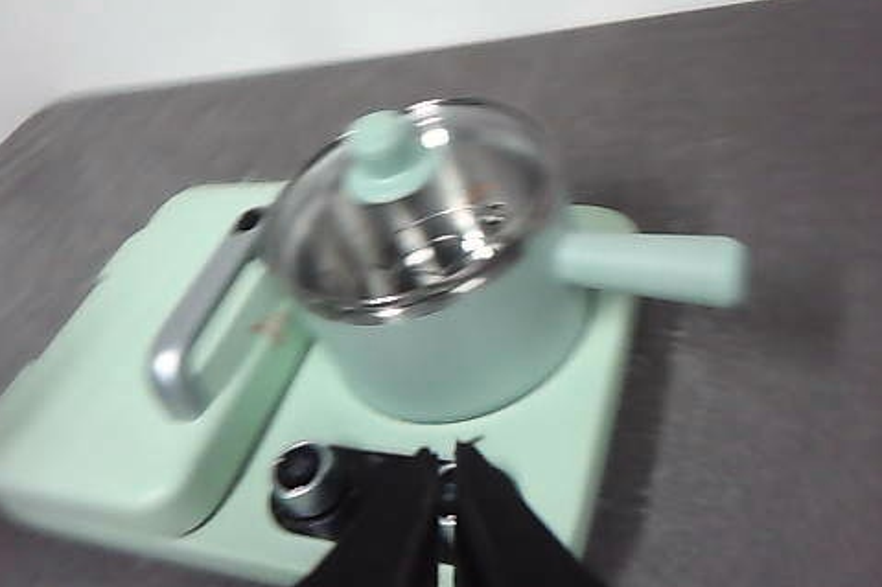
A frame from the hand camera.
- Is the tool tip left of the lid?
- No.
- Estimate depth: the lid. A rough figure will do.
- Roughly 407 millimeters.
